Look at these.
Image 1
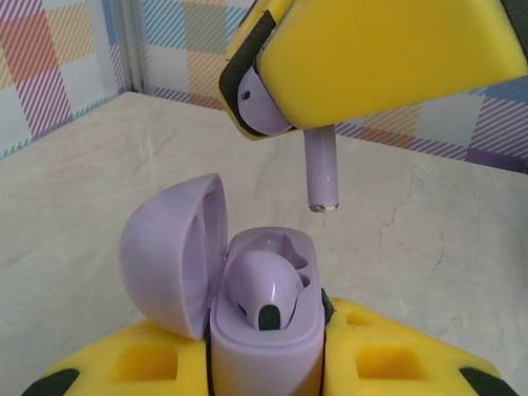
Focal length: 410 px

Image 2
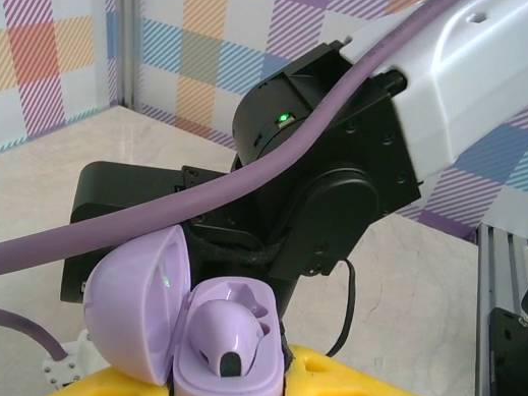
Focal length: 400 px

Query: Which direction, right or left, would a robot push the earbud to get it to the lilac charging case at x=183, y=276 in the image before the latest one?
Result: left
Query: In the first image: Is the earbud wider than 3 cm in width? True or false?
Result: false
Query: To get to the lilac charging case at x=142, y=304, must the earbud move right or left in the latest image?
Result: left
